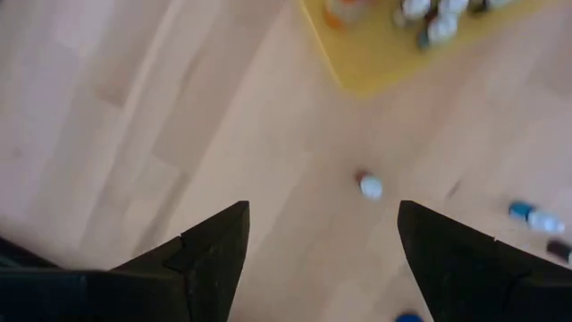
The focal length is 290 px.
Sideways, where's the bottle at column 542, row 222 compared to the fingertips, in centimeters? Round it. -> 25 to the right
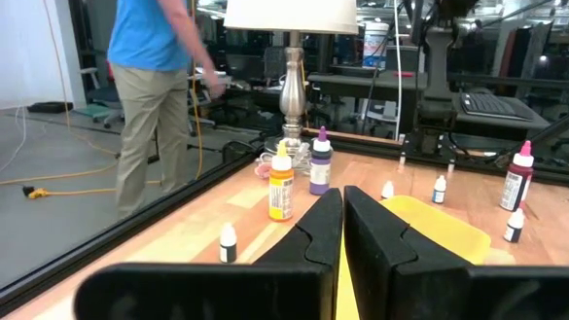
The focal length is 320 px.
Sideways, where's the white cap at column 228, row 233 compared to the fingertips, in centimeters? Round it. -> 11 to the left
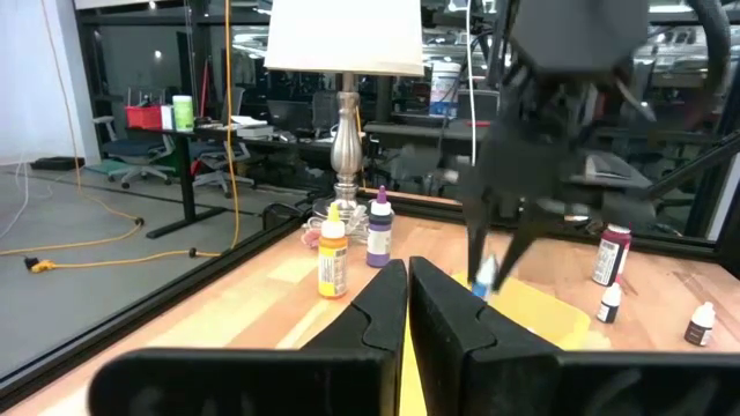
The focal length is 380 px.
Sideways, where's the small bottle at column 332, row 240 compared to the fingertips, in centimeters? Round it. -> 6 to the left
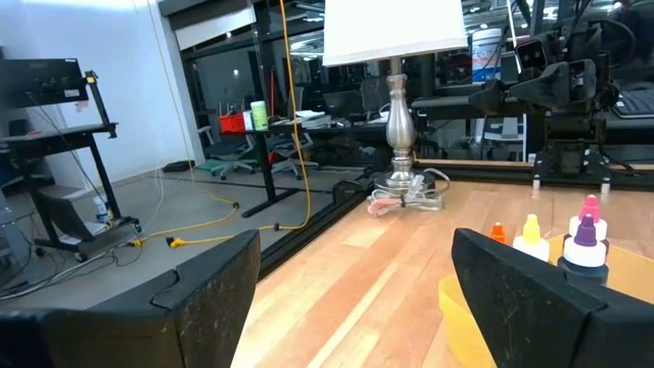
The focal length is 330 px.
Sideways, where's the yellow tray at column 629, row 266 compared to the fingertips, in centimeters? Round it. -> 29 to the right
